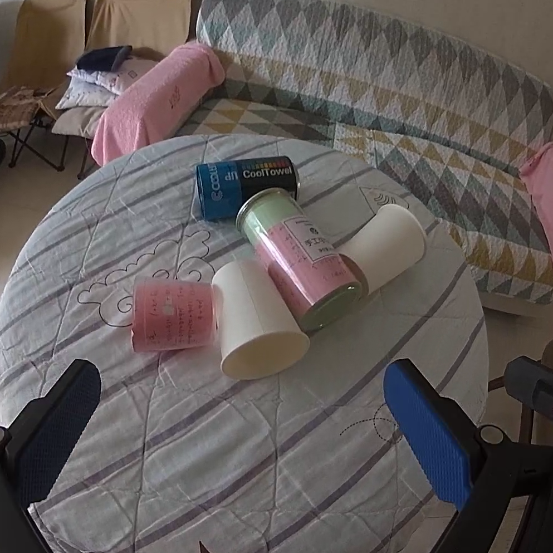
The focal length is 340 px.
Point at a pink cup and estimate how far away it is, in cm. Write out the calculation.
Position in the image: (173, 316)
Edges: (132, 315), (215, 313)
Size in the image = √((215 - 132)² + (315 - 313)²) = 83 px
Actual size ≈ 6.7 cm
Distance from the camera = focal length · actual size / size in the image = 340 · 6.7 / 83 = 27.4 cm
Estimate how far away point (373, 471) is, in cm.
23.9
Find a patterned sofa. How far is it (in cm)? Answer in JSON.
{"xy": [387, 81], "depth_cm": 108.7}
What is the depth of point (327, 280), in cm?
28.3
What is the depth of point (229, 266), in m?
0.306
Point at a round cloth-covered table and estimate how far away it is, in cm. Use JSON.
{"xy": [191, 453], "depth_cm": 25.1}
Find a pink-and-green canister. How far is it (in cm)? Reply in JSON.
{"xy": [299, 259], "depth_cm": 30.0}
